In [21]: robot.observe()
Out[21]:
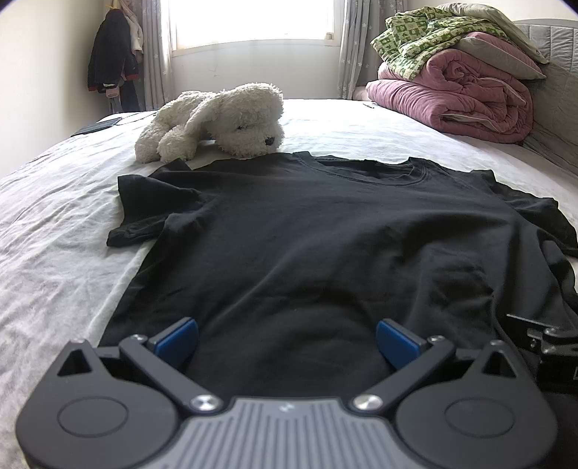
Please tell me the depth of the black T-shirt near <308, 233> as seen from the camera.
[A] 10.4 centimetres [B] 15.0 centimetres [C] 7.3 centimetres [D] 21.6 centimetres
D
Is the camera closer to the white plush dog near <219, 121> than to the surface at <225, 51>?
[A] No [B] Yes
B
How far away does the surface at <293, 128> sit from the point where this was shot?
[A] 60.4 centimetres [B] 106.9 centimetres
A
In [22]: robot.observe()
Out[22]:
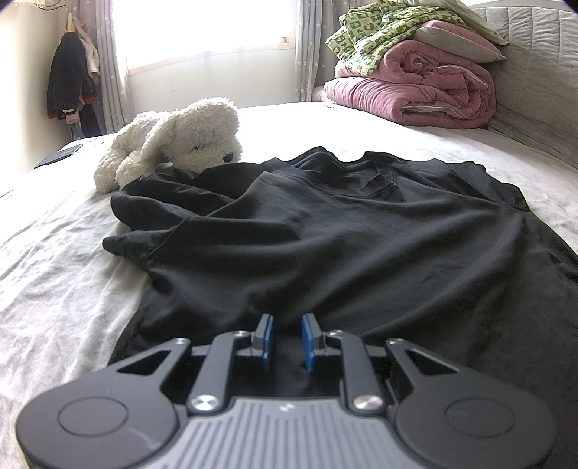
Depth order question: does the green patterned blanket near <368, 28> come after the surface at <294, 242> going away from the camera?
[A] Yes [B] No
A
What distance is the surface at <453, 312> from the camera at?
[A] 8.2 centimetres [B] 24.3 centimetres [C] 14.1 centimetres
C
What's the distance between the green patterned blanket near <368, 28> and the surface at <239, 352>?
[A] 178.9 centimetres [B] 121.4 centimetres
B
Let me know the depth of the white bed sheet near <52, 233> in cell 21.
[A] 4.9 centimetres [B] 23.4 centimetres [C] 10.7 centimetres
B
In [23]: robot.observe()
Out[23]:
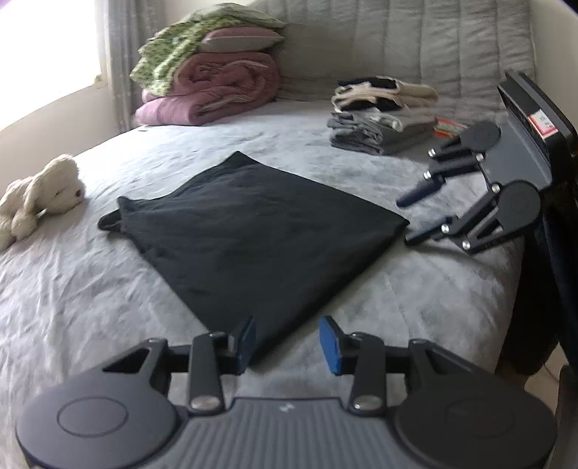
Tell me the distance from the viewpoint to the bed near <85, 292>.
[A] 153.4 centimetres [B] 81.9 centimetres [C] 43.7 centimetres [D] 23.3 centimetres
D
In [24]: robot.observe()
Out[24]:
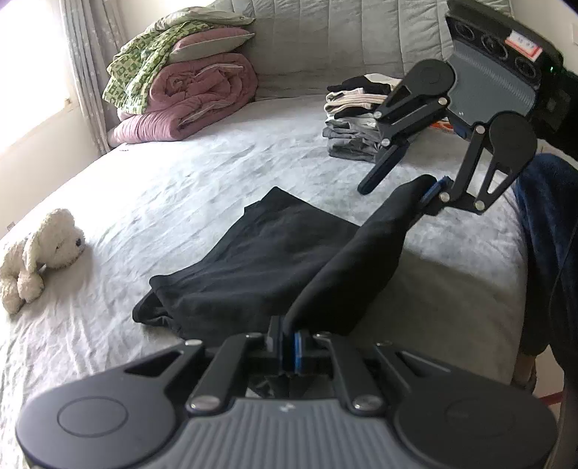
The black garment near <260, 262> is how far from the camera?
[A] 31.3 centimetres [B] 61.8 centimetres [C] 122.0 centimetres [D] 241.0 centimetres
A
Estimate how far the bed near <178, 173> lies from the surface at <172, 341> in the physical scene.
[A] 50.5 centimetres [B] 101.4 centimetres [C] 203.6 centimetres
A
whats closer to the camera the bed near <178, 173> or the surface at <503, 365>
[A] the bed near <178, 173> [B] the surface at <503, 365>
B
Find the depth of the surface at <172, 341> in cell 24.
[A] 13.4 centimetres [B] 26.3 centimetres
B
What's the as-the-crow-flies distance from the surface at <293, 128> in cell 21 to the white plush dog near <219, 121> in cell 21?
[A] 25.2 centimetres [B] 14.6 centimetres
A
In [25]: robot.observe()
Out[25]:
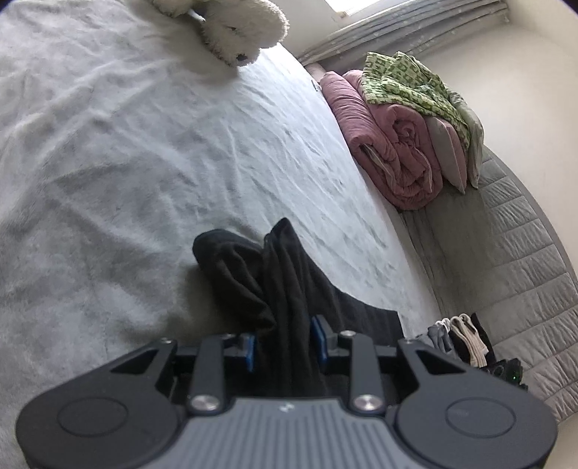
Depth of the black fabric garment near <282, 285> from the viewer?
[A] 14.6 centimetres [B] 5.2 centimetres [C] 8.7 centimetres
A
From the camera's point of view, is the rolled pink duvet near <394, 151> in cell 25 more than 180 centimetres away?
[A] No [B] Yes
A
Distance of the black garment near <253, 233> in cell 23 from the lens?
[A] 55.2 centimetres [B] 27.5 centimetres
B
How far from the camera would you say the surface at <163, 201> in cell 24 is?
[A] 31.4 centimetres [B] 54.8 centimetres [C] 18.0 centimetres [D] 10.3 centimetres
B
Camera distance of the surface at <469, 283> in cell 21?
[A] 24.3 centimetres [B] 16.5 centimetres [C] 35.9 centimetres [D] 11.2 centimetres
B
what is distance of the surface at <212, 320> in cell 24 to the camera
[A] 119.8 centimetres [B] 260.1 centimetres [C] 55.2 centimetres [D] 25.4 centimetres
D
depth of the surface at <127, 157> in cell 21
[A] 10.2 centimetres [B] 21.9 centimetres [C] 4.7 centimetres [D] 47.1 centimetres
D
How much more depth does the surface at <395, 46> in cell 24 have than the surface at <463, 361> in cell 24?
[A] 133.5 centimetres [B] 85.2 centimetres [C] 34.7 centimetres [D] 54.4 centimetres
D
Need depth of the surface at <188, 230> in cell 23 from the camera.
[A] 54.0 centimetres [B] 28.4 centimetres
B
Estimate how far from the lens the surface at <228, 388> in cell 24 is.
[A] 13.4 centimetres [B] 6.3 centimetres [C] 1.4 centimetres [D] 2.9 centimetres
B
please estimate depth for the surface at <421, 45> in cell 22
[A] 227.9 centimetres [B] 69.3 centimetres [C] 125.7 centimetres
B
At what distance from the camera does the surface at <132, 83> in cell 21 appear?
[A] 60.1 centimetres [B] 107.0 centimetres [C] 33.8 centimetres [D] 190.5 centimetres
D
